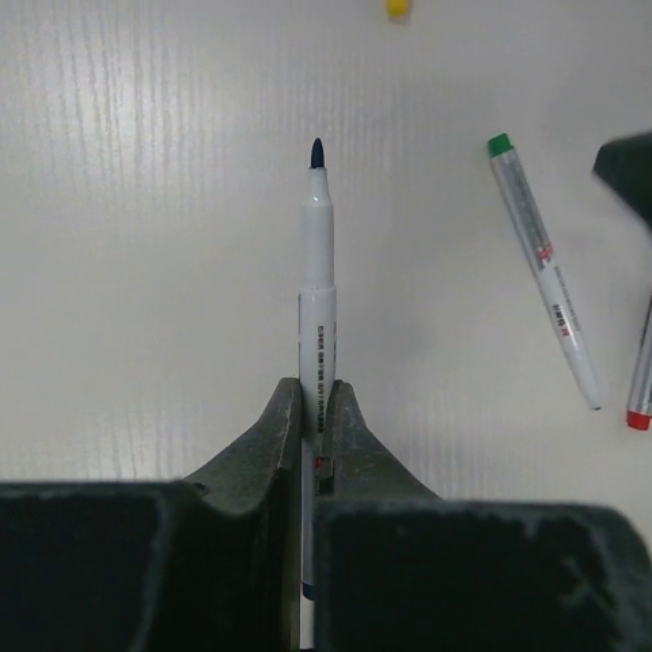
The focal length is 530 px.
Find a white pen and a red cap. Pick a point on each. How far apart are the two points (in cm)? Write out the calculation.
White pen: at (510, 173), depth ≈ 23.0 cm
Red cap: at (636, 420), depth ≈ 24.1 cm
Offset across the image ≈ 12.5 cm
Depth offset = 24.1 - 23.0 = 1.1 cm
Total distance = √(offset across the image² + depth offset²) = √(12.5² + 1.1²) = 12.5 cm
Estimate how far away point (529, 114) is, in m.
0.229
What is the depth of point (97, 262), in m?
0.217
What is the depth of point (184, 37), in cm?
21.2
